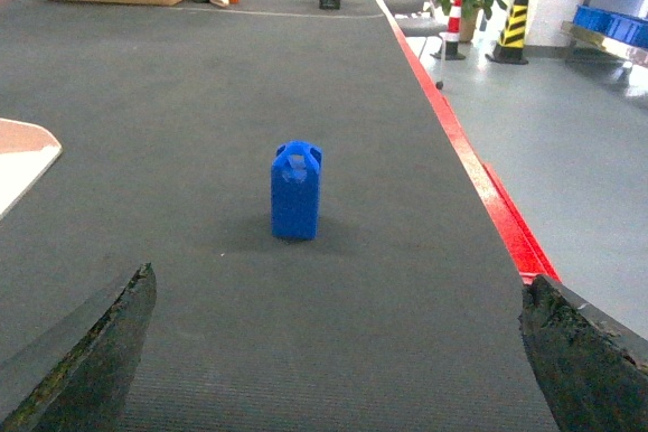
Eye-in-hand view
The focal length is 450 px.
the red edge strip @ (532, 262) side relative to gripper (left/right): right
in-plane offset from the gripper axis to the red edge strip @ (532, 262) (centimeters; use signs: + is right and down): [21.3, 21.5]
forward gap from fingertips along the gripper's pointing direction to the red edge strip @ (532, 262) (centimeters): 26.4
